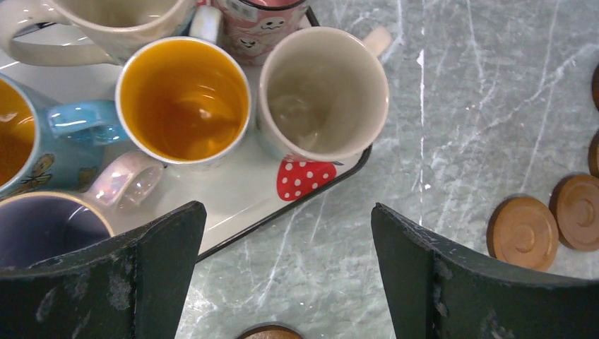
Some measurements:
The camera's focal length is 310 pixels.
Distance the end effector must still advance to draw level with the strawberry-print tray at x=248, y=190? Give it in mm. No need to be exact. Along where the gripper points, the separation between its tips and the strawberry-print tray is 110 mm.
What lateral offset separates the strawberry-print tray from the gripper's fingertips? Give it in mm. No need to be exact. The lateral shift required before the jaws line up with the strawberry-print tray is 49 mm to the left.
